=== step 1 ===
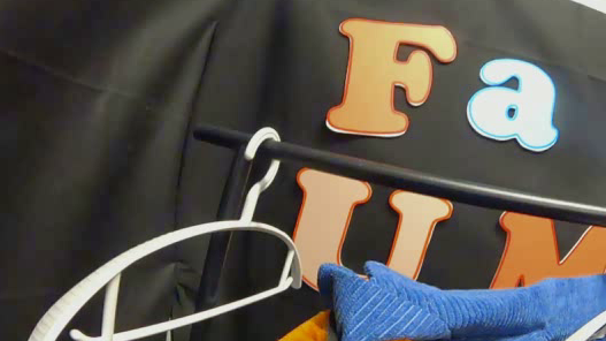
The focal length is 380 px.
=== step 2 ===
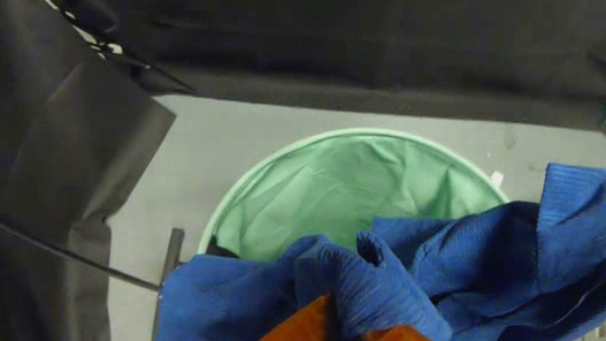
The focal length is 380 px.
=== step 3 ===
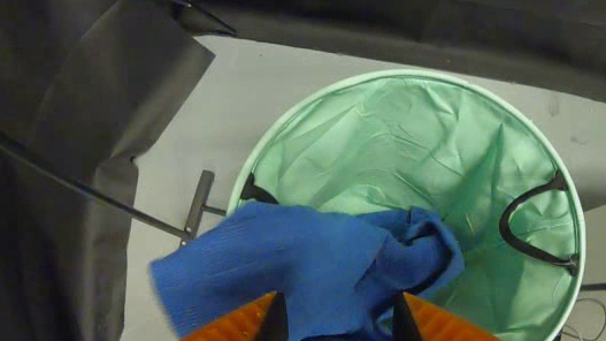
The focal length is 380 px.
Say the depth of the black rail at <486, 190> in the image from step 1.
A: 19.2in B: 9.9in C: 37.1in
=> B
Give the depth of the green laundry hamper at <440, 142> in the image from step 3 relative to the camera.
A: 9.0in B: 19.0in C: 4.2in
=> B
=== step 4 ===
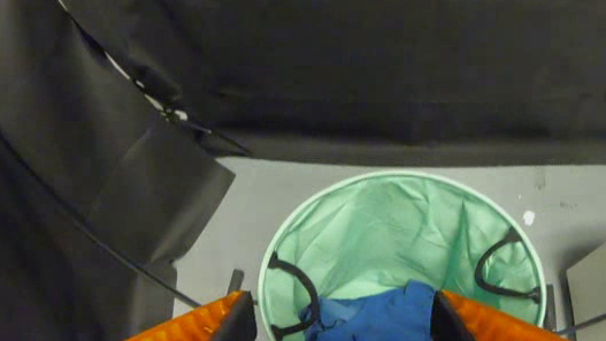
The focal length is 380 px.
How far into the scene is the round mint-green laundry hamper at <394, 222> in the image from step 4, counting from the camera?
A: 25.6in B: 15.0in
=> A
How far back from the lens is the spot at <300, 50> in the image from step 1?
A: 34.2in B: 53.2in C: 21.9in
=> A
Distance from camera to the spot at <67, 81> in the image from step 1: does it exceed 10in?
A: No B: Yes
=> B
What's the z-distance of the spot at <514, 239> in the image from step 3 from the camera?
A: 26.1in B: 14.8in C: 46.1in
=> B
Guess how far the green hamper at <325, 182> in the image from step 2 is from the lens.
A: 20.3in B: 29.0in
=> A
